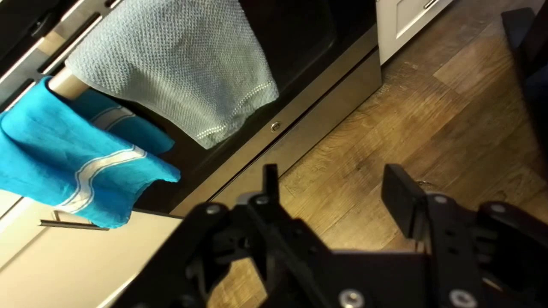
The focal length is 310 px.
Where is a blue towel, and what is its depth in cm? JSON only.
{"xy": [117, 174], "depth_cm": 55.8}
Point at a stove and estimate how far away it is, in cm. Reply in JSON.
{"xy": [300, 38], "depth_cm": 69.0}
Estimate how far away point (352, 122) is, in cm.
113.0
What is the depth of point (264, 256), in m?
0.11
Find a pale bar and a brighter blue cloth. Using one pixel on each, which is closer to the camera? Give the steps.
Pale bar: pixel (68, 84), depth ≈ 37.7 cm
Brighter blue cloth: pixel (55, 145), depth ≈ 43.1 cm
Depths: 37.7 < 43.1
Closer to the camera: pale bar
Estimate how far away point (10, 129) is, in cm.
38.1
